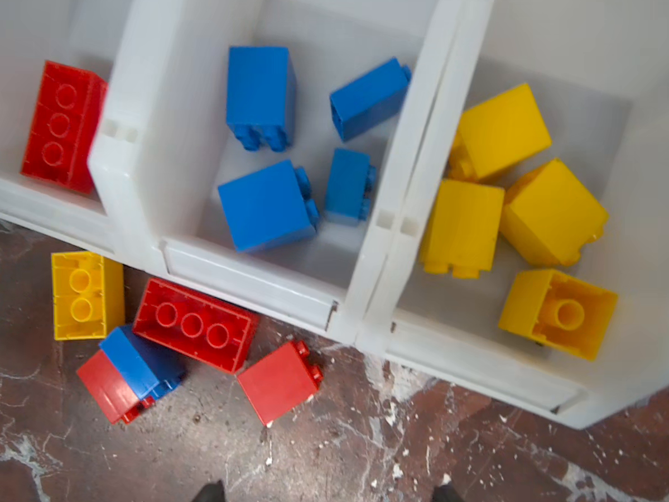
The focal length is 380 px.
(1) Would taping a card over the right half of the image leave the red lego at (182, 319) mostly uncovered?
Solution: yes
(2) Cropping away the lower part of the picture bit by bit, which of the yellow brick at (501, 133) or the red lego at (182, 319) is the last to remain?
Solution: the yellow brick
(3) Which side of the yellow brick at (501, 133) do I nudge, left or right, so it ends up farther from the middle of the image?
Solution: left
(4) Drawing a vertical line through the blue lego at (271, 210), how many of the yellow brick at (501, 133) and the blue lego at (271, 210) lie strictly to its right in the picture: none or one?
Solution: one
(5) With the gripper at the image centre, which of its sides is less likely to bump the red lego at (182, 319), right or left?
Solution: right
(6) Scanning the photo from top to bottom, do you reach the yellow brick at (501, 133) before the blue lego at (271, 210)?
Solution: yes
